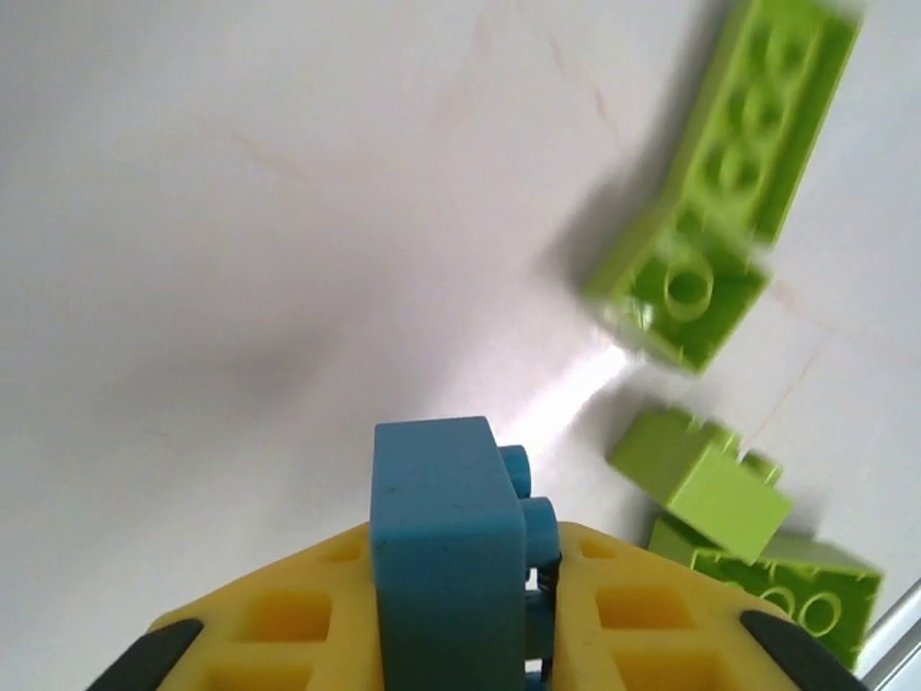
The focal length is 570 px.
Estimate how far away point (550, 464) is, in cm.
15.8
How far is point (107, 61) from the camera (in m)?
0.123
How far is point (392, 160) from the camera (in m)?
0.139
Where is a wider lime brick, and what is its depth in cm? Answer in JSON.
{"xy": [785, 49], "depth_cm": 14.6}
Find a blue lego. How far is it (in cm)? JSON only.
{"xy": [458, 526], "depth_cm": 6.3}
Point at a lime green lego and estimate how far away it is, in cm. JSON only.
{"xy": [679, 457], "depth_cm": 13.8}
